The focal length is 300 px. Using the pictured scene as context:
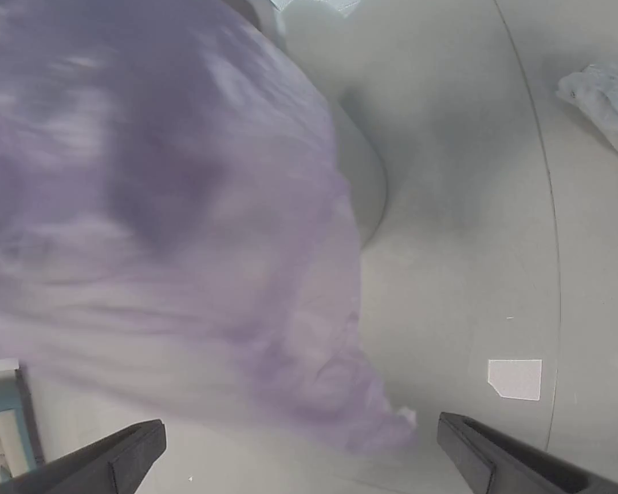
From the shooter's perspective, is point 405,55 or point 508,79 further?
point 405,55

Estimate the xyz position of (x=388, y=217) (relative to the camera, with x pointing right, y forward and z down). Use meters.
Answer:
(0.093, 0.344, -0.035)

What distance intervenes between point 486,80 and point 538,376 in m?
0.32

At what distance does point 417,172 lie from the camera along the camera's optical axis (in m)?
0.33

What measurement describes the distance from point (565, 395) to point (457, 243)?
0.632ft

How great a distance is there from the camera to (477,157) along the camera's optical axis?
11.56 inches

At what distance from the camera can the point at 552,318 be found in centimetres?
23.5

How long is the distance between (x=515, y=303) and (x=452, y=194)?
0.13 m

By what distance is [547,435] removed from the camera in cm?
21.3

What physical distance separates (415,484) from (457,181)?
0.35 metres

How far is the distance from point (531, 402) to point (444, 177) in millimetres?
255

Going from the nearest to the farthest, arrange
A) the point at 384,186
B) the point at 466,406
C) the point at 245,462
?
the point at 466,406 → the point at 384,186 → the point at 245,462

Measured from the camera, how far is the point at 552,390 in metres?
0.22

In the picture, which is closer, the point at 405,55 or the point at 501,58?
the point at 501,58

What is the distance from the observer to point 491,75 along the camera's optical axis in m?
0.29

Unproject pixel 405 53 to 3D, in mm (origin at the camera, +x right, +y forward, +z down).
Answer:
(124, 348, -255)

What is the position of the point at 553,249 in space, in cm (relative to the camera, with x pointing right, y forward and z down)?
(23.9, 24.3, -0.3)

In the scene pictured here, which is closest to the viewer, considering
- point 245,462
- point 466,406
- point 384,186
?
point 466,406

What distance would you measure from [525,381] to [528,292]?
0.09 metres

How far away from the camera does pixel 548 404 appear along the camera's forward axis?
22.1cm

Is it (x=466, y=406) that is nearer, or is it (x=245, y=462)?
(x=466, y=406)

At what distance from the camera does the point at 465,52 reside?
30.5 centimetres

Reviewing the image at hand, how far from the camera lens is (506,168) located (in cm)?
27.6
